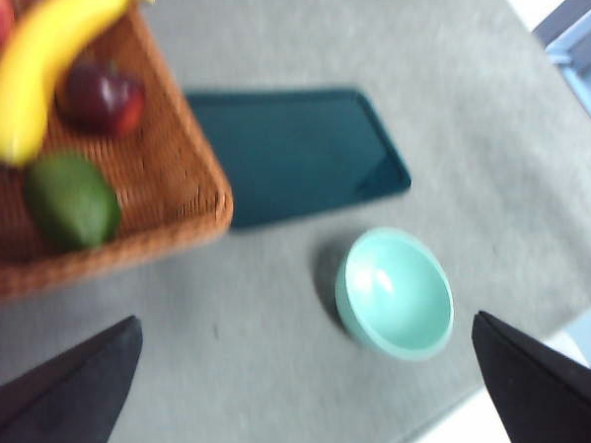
The spot at pixel (448, 370) from the spot at pixel (243, 161), distance in m? Tell me briefly. Approximately 0.305 metres.
What is the distance between the camera and the wicker basket at pixel (175, 170) in m? Tell me briefly. Maybe 0.381 metres.
Give a pixel on a banana, and its distance along the optical axis in m. (45, 64), 0.355 metres
